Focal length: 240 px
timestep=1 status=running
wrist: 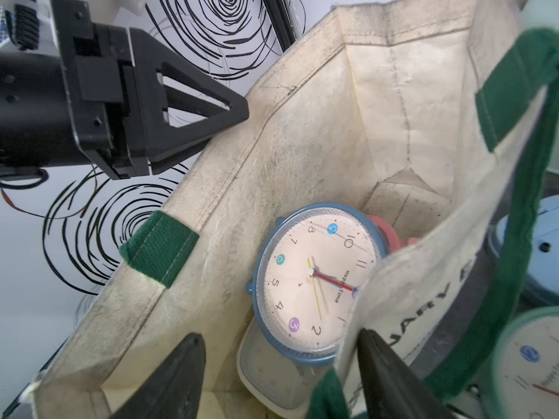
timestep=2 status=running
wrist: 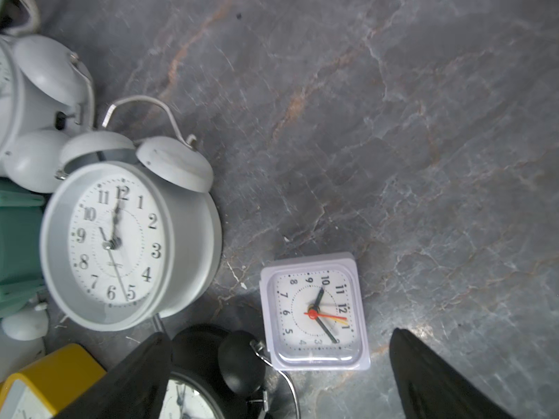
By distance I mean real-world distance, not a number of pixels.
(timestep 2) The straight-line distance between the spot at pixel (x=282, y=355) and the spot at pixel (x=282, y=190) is 4 inches.
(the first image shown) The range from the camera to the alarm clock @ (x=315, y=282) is 8 inches.
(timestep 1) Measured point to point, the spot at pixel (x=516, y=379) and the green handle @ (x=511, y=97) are 7 inches apart.
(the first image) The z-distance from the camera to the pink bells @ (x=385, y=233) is 8 inches.
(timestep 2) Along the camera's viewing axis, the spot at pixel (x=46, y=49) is 7 inches out.
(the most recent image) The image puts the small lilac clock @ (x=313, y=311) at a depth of 6 inches.
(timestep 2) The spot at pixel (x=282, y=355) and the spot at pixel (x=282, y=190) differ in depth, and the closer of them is the spot at pixel (x=282, y=355).
